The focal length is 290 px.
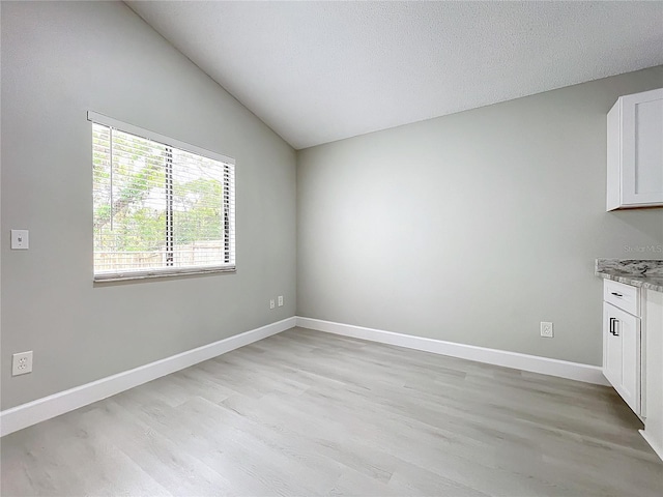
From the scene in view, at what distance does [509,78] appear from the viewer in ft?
7.90

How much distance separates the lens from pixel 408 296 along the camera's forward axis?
3203mm

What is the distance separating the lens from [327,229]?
3.81 m

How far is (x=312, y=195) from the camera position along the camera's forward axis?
3.94m

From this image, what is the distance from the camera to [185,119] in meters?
2.69

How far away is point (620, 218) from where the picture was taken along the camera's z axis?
2.26 metres

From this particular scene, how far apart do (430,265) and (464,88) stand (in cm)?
168

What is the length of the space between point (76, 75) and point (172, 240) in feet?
4.38

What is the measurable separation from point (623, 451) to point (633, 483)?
252 mm

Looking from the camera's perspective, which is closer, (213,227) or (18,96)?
(18,96)

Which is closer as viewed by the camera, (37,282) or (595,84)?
(37,282)

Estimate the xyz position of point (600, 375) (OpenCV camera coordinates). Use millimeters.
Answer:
(2132, 1006, 2311)

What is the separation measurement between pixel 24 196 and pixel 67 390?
4.26 feet

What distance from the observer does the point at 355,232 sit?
3.58 m

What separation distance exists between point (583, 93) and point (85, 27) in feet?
12.5

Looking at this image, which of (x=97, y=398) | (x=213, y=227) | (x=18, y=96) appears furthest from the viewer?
(x=213, y=227)

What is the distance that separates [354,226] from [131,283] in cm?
233

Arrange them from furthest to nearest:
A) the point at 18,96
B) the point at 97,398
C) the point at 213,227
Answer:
the point at 213,227 > the point at 97,398 > the point at 18,96

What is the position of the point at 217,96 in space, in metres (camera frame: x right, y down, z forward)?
(-1.17, -1.55, 2.98)

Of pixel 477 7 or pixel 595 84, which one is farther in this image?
pixel 595 84

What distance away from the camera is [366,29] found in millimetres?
2180

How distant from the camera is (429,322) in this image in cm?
308

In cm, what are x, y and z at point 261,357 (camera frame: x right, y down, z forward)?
(-70, 109, 291)
